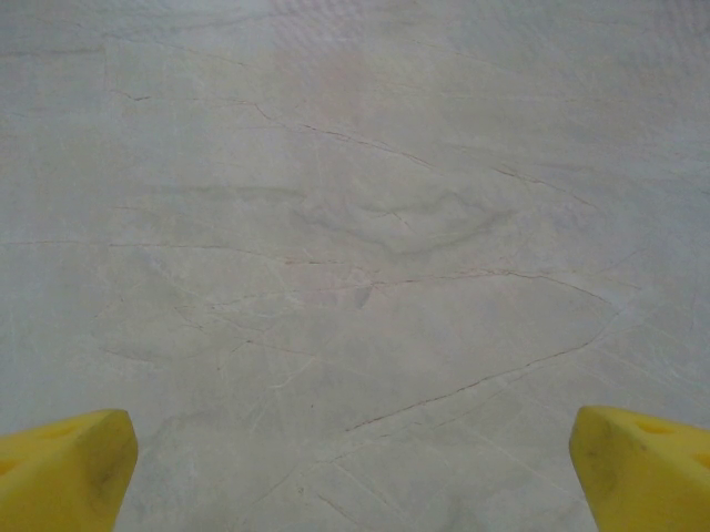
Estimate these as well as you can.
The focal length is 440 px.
Query: Out of the spot at (301,186) and the spot at (382,461), which one is the farther away? Answer in a sentence.
Result: Comparing the spot at (301,186) with the spot at (382,461), the object at greater depth is the spot at (301,186).
Query: Of the spot at (452,306) and the spot at (529,34), which has the smaller depth? Answer in a sentence.
Result: Of the spot at (452,306) and the spot at (529,34), nearest the camera position is the spot at (452,306).
Query: What's the distance to the spot at (20,311) from the camera position? Answer in a sentence.
Result: Measured from the camera, the spot at (20,311) is 0.164 meters away.
Query: How far away from the viewer does the spot at (602,382) sit? Answer in a sentence.
Result: Seen from the camera, the spot at (602,382) lies at a depth of 0.156 meters.
Query: Depth to the spot at (343,355), please. Answer in a sentence.
Result: Seen from the camera, the spot at (343,355) lies at a depth of 0.158 meters.
Query: What is the true 3D distance from the spot at (452,306) to the spot at (529,34)? Answer in a sentence.
Result: Going straight from the spot at (452,306) to the spot at (529,34) covers 0.239 meters.
Query: The spot at (301,186) to the spot at (382,461), how far? Answer in a sentence.
Result: The segment joining the spot at (301,186) and the spot at (382,461) has a length of 0.127 meters.
Query: Distance of the spot at (343,355) relative to the spot at (20,311)? Answer in a sentence.
Result: The straight-line distance between the spot at (20,311) and the spot at (343,355) is 0.124 meters.
